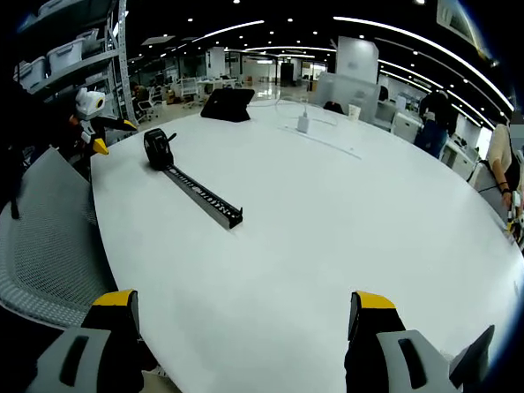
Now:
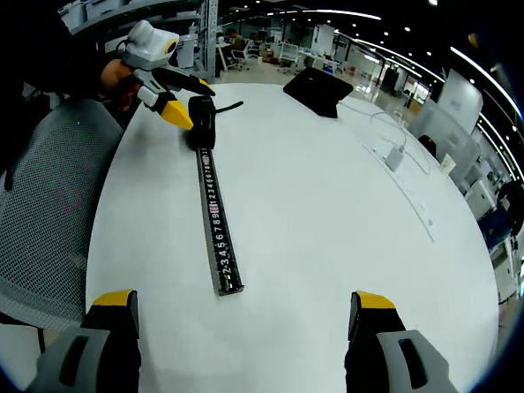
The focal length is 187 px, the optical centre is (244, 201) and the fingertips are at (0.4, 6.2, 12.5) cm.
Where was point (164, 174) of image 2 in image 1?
[141, 193]
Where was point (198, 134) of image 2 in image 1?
[160, 157]
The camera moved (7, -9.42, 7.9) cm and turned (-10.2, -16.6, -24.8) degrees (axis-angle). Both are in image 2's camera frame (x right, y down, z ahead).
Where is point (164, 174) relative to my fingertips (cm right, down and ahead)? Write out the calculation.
In image 1: (141, 193)
Lens distortion: significant, but it mostly cancels in the depth
With the camera's turn undone = (141, 193) rotated by (10.2, 16.6, 24.8) degrees = (218, 133)
Disparity in x = 218 − 164 = 54 px
Pixels from centre = 218 − 244 = -26 px
Depth = (focal length × move right − pixels from centre × move ahead) / disparity = (187 × 7 − (-26) × 7.9) / 54 = (1309 − (-205.4)) / 54 = 1514.4 / 54 = 28.0 cm
Right of the camera ≈ -13.0 cm
Down from the camera ≈ -4.3 cm
Offset = (right, down, depth) − fingertips = (-13.0, -4.3, 28.0) − (0.4, 6.2, 12.5) = (-13.4, -10.5, 15.5) cm
If I closed now, would that point be between the fingertips? no
